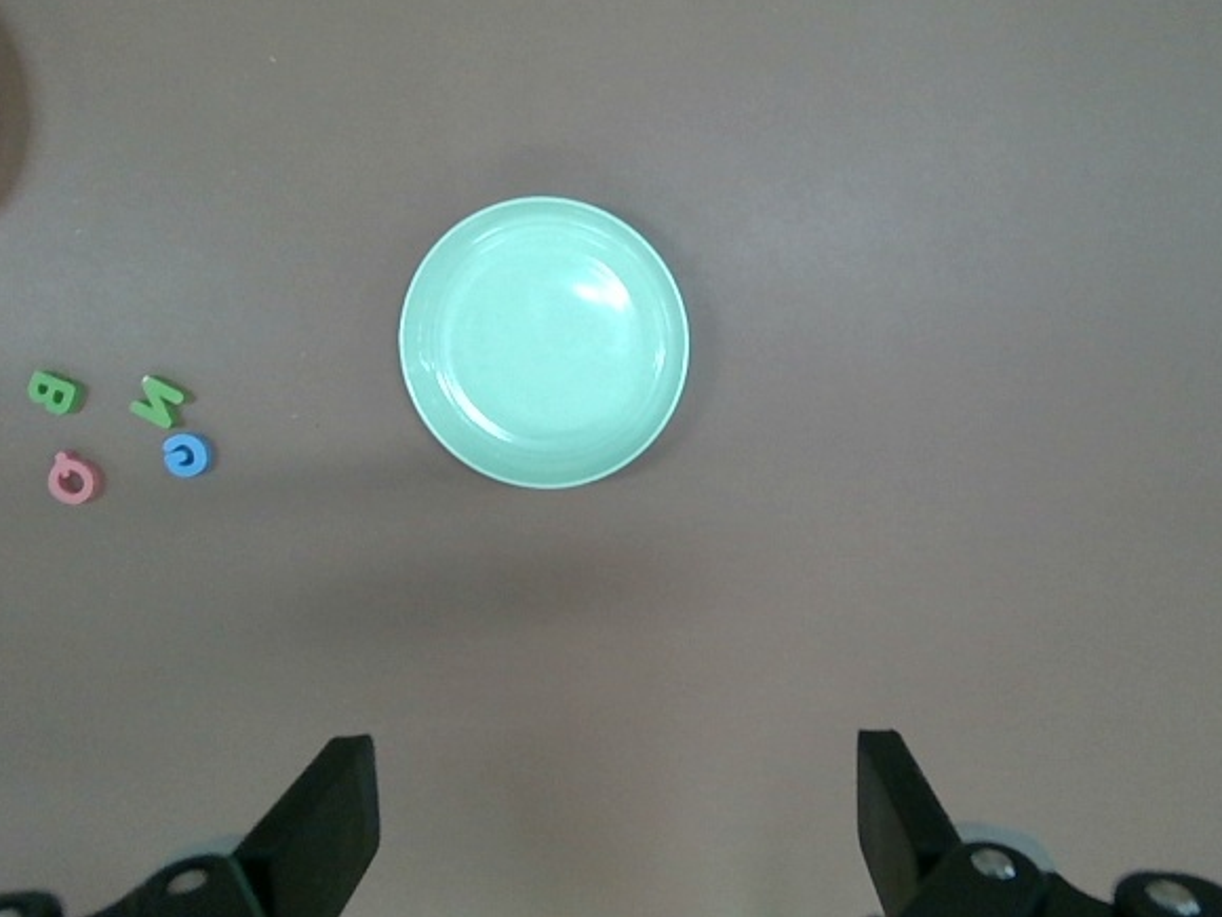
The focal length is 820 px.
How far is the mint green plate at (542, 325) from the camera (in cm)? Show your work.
Physical span: about 19.9 cm
Edges: (544, 197), (544, 488)
Span in pixels = 488 - 197 = 291 px
Depth = focal length * physical span / span in pixels = 820 * 19.9 / 291 = 56.1 cm
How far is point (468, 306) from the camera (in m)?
0.574
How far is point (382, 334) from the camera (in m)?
0.581
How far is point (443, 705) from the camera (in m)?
0.622
